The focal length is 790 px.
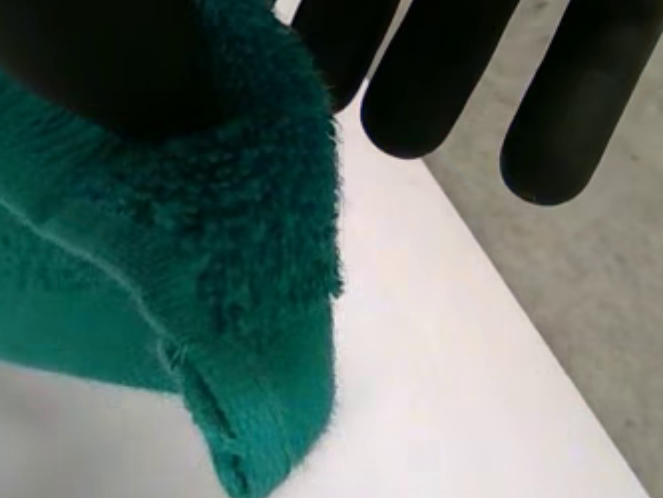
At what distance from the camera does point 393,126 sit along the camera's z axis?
134 millimetres

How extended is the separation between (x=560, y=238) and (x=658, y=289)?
0.079 meters

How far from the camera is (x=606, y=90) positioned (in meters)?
0.121

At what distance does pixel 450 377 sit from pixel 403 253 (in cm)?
9.2

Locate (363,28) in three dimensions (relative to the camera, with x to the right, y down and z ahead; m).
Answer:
(0.006, -0.039, 0.135)

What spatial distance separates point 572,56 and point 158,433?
240 mm

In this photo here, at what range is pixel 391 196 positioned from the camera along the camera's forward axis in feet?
1.913

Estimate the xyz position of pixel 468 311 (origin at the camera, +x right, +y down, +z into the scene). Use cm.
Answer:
(9.7, 4.3, 56.7)

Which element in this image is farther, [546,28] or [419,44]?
[546,28]

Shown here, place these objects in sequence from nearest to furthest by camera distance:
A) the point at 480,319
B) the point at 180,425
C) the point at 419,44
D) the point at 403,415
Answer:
1. the point at 419,44
2. the point at 180,425
3. the point at 403,415
4. the point at 480,319

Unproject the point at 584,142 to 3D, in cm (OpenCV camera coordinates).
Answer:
(4.0, -1.7, 12.3)

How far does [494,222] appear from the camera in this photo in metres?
0.647

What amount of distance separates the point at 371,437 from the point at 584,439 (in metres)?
0.246

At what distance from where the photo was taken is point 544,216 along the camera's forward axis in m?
0.626

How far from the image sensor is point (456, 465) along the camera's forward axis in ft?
1.464

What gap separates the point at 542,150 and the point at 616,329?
52.2 cm

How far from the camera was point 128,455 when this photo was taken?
0.296 meters

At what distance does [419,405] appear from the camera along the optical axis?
0.452 metres

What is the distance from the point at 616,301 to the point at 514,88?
0.182m

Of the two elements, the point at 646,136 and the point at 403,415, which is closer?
the point at 403,415

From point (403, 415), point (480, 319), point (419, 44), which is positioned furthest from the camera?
point (480, 319)

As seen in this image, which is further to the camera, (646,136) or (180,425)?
(646,136)

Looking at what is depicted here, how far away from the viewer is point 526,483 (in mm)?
489
